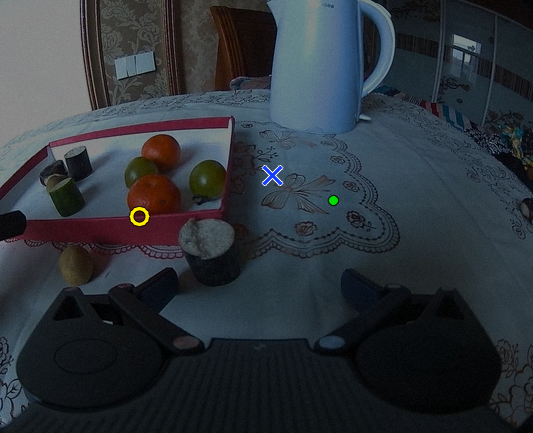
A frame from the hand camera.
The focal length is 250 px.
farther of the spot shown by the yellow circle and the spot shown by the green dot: The spot shown by the green dot.
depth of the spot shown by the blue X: 10.0 inches.
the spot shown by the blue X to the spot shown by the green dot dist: 2.7 inches.
